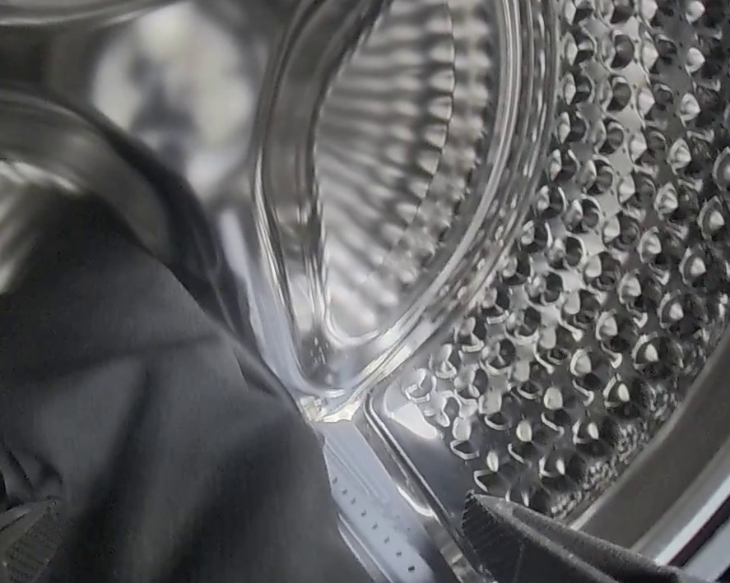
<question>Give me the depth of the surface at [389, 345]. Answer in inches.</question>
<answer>That's 13.2 in.</answer>
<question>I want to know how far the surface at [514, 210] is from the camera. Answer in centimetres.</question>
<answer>Roughly 31.7 cm from the viewpoint.</answer>
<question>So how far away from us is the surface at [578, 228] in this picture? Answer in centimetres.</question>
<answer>Depth: 27.4 cm.</answer>
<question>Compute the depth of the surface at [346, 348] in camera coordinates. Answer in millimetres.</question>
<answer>About 317 mm.</answer>
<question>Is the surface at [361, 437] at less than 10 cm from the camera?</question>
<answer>no</answer>
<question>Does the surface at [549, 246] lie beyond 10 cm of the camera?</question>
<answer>yes</answer>
